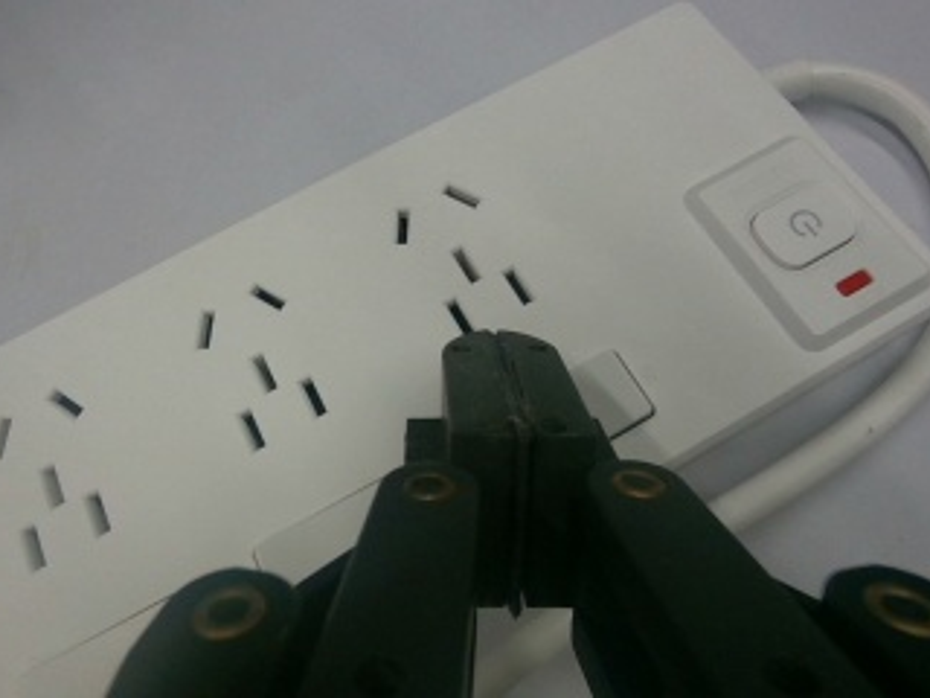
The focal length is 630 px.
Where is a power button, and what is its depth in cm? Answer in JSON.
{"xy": [803, 225], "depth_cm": 11.7}
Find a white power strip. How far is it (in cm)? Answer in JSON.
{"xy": [626, 213], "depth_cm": 12.5}
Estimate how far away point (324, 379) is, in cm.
12.0
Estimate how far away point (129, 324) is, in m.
0.13
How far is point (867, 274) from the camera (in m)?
0.11
